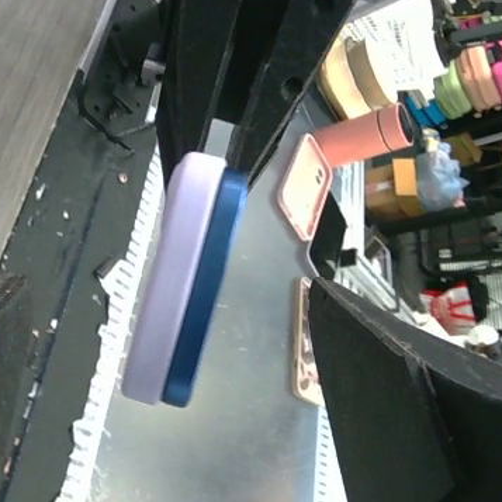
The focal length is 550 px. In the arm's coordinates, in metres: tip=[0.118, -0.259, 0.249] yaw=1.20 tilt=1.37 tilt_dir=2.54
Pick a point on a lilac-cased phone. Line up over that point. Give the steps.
Lilac-cased phone: pixel (194, 187)
Going straight down, the gripper lands at: (169, 280)
Error right in the picture ~ -0.001 m
Error up in the picture ~ 0.024 m
Picture right, in the arm's axes = (cos(yaw), sin(yaw)) = (cos(1.20), sin(1.20)) = (0.362, 0.932)
Picture up, in the arm's axes = (-sin(yaw), cos(yaw)) = (-0.932, 0.362)
Move = error right * picture right + error up * picture up = -0.001 * (0.362, 0.932) + 0.024 * (-0.932, 0.362) = (-0.023, 0.008) m
Target = tip + move = (0.118, -0.259) + (-0.023, 0.008) = (0.095, -0.251) m
Distance to move = sqrt((-0.023)**2 + 0.008**2) = 0.024 m
Lined up to begin with (within 0.02 m)? 0.024 >= 0.02, so no
